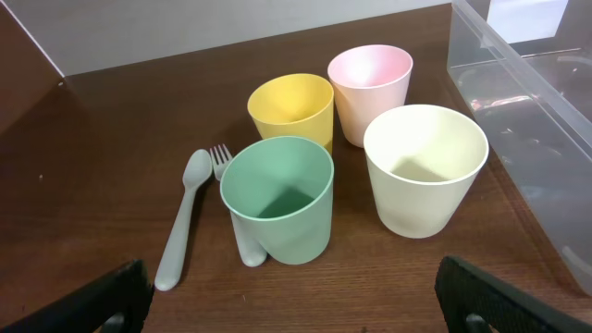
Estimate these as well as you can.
Operator: If this image were a map with north pointing down, which of the pink cup at column 371, row 68 or the green cup at column 276, row 186 would lie further north?
Robot: The green cup.
Operator: Printing this photo line by line beginning at the top, would the yellow cup at column 290, row 102 start printing earlier than the green cup at column 276, row 186?
Robot: Yes.
